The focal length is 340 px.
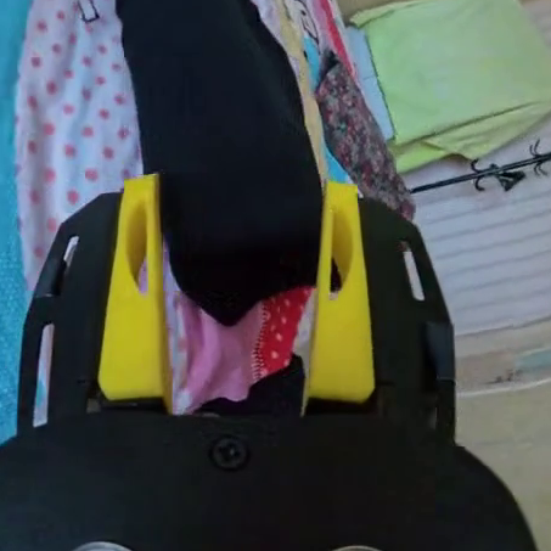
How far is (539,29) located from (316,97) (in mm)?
2451

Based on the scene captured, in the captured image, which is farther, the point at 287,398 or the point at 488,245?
the point at 488,245

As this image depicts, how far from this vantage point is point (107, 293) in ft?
0.259

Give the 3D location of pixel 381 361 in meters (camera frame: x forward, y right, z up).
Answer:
(0.075, 0.023, -0.020)

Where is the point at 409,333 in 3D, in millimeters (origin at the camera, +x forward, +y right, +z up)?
(80, 32, -15)

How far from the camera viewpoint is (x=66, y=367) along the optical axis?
0.068 meters

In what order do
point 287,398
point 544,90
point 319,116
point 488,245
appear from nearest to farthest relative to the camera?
point 287,398, point 319,116, point 544,90, point 488,245

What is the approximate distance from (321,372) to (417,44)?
2.355 meters

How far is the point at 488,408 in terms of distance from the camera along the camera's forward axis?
1334 mm

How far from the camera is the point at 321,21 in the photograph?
80.9 cm

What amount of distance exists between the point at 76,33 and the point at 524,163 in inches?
94.73

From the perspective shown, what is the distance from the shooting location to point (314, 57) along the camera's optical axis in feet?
2.177

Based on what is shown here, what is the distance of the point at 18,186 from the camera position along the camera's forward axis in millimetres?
143

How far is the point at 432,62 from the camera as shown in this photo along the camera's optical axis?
5.615 ft

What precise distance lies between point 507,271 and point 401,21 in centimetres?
184.4

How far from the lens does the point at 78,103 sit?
0.183 meters

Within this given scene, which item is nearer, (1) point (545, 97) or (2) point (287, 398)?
(2) point (287, 398)
